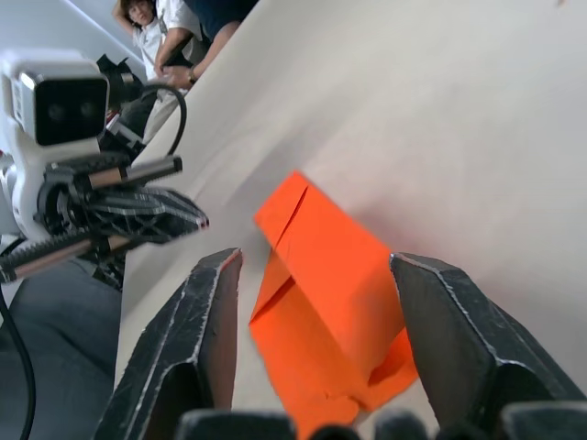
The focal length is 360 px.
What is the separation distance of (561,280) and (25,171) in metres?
0.243

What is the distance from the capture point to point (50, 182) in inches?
7.68

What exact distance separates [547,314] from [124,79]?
0.255 metres

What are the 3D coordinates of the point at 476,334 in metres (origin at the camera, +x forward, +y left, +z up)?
(0.062, -0.032, -0.020)

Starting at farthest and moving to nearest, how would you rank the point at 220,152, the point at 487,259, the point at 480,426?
the point at 220,152 > the point at 487,259 > the point at 480,426

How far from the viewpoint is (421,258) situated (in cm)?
9.0

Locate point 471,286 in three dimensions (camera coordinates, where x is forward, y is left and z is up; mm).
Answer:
(72, -36, -14)

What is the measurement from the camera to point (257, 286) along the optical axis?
0.180m

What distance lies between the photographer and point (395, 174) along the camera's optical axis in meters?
0.155

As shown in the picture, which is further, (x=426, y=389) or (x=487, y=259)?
(x=487, y=259)

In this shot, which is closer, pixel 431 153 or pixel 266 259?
pixel 431 153

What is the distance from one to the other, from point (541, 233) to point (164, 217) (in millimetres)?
154

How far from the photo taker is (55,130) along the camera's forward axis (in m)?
0.189

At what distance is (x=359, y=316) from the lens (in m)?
0.107

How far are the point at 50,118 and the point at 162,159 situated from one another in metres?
0.067

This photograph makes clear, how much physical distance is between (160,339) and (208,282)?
1.5 cm

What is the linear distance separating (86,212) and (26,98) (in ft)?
0.205

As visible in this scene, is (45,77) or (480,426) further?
(45,77)

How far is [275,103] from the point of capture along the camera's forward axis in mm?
279

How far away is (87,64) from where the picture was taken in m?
0.203

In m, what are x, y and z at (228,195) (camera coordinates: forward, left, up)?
(0.258, 0.047, 0.016)

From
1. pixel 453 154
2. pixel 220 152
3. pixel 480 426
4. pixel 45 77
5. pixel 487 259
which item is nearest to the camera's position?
pixel 480 426

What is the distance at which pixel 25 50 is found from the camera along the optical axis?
19.7 cm
